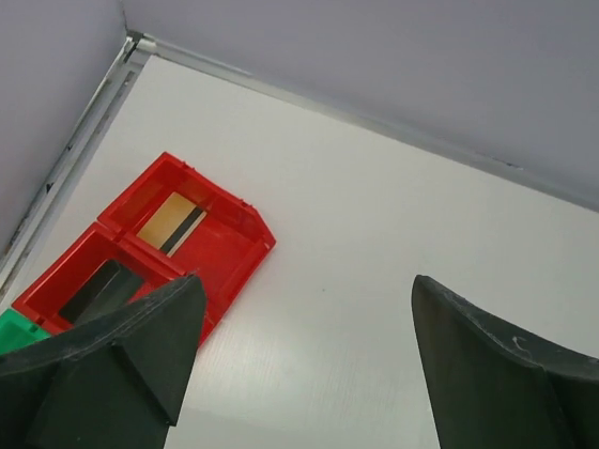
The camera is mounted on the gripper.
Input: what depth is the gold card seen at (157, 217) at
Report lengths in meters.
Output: 0.583 meters
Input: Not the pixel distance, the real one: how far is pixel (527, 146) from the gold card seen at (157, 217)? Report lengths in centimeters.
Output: 59.6 centimeters
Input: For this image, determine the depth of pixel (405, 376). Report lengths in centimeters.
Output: 56.0 centimeters
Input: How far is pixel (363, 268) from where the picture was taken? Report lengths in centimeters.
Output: 61.0 centimeters
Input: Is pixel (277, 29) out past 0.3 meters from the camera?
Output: Yes
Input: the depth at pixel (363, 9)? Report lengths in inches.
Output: 21.4 inches
